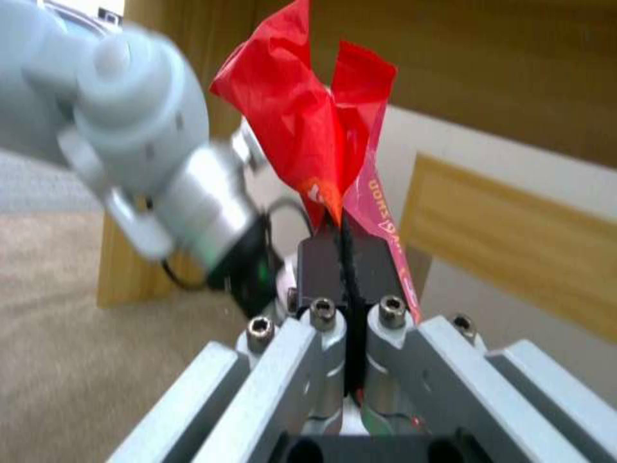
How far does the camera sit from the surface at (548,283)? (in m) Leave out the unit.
0.340
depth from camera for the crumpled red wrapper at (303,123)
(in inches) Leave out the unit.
5.0
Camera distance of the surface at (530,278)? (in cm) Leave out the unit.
34.7
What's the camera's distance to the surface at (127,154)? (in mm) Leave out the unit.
206
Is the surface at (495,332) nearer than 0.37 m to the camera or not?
nope
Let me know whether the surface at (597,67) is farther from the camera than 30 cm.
yep
